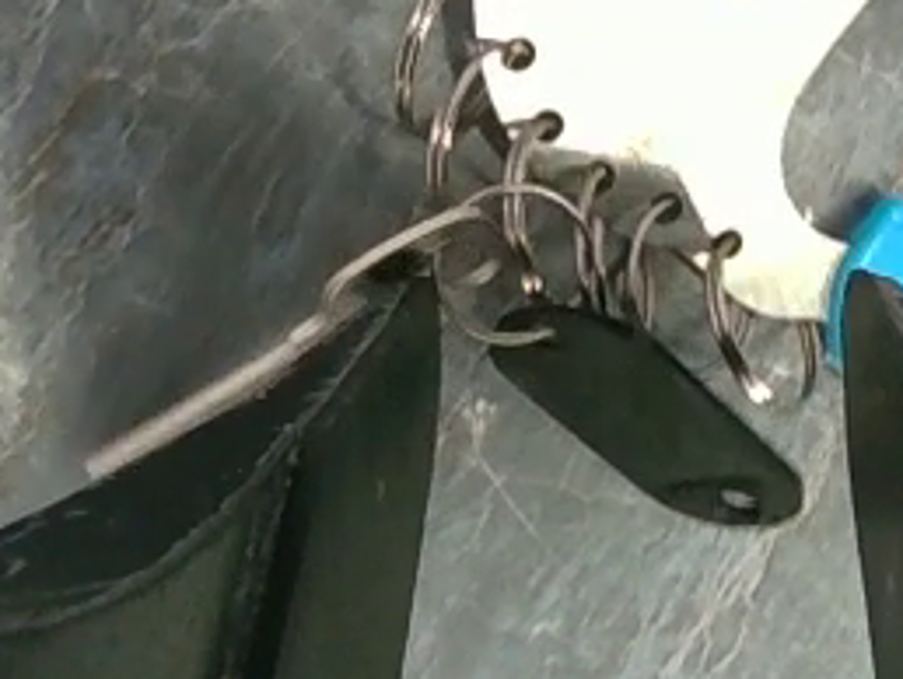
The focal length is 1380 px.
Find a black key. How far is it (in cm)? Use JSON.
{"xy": [628, 400], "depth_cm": 16.8}
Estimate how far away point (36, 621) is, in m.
0.06
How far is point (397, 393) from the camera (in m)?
0.12
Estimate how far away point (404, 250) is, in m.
0.16
